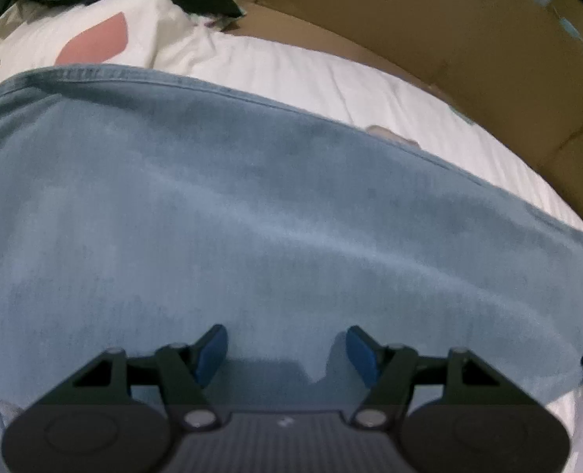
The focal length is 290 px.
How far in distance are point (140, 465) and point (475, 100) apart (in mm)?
485

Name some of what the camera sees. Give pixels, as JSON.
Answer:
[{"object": "pink-patterned pillow", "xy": [96, 42]}]

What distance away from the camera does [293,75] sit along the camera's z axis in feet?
0.754

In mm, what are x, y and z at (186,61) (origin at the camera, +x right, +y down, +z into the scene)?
(-91, -156, 214)

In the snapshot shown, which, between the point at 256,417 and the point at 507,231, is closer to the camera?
the point at 256,417

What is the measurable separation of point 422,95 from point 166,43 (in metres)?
0.258

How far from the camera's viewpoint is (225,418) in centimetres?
5.7

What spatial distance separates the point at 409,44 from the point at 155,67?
33.8 cm

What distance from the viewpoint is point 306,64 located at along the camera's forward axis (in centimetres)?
24.2

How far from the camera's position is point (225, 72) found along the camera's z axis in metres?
0.216

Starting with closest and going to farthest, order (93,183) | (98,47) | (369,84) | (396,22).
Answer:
(93,183)
(98,47)
(369,84)
(396,22)

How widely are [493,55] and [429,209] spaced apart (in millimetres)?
335

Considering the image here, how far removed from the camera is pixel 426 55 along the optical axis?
0.332 metres

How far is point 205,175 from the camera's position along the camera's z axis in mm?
162

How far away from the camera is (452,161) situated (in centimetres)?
23.1

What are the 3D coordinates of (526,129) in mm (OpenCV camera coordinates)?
(350, -172, 314)

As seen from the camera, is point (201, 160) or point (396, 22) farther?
point (396, 22)

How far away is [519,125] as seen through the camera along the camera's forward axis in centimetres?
31.7
